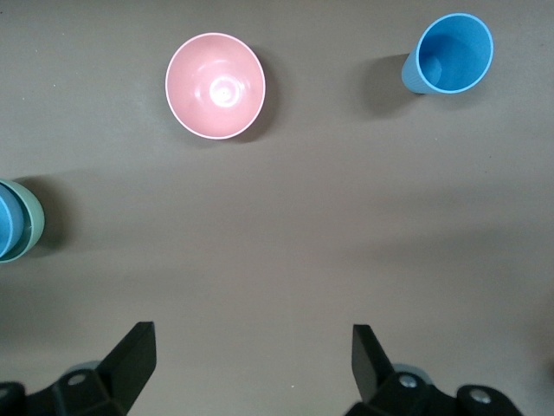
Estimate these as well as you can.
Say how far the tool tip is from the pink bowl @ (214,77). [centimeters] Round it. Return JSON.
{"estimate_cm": 41}
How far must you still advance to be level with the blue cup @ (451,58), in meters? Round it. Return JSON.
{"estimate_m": 0.30}
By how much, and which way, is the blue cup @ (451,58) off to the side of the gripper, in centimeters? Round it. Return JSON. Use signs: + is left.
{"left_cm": -24}
